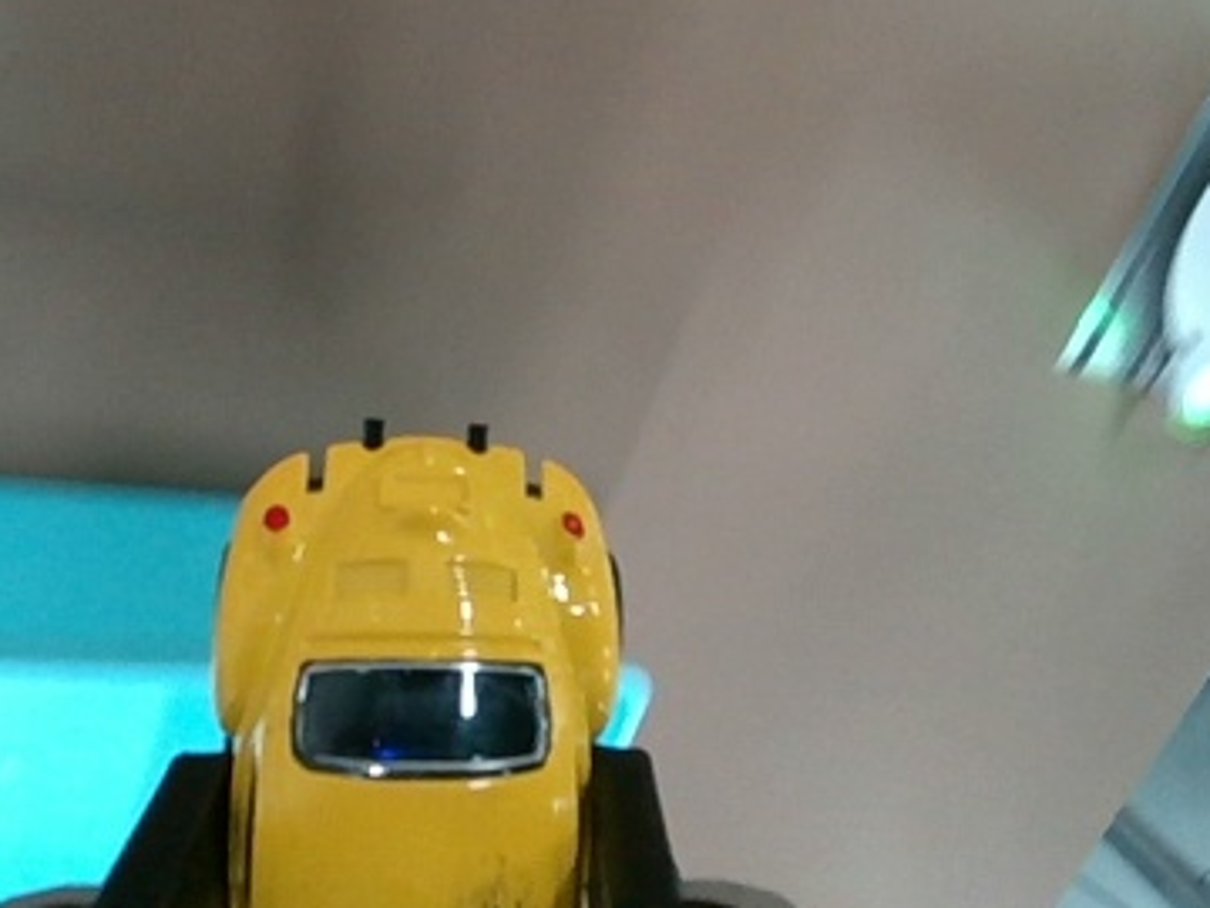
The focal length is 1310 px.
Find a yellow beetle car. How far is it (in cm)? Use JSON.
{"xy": [408, 670], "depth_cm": 13.7}
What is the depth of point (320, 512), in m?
0.15
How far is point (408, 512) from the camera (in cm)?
14.6
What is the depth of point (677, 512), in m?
0.52
